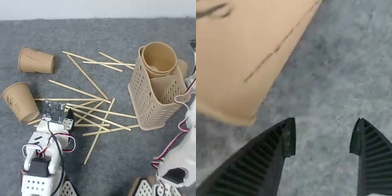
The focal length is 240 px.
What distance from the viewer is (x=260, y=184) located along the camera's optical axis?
3.54 inches

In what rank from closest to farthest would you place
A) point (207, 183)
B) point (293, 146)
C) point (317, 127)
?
1. point (207, 183)
2. point (293, 146)
3. point (317, 127)

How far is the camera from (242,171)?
0.309 ft

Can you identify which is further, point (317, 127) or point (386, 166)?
point (317, 127)

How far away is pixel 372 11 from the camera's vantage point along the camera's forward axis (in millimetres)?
163

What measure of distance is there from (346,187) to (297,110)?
7.7cm

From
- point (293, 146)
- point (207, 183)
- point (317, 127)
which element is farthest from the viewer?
point (317, 127)

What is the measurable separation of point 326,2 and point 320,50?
32 millimetres

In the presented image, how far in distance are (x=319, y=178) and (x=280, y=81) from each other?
3.29 inches

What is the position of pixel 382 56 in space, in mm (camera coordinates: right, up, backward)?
(63, 30, -171)

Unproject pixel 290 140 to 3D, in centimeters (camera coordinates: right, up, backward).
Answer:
(-0.2, -2.1, -12.1)

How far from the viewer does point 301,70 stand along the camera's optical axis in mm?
169

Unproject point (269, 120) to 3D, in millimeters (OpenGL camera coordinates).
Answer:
(-18, -16, -178)

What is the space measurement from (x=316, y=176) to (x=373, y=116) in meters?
0.065

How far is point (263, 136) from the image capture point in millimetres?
114

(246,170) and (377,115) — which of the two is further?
(377,115)

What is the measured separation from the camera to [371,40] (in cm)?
16.8

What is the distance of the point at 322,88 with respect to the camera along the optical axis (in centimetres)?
17.4

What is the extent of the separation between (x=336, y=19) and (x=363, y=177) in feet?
0.363

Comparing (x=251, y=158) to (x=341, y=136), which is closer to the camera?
(x=251, y=158)

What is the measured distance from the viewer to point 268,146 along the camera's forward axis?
0.110 m

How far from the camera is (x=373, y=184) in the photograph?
8.7 cm
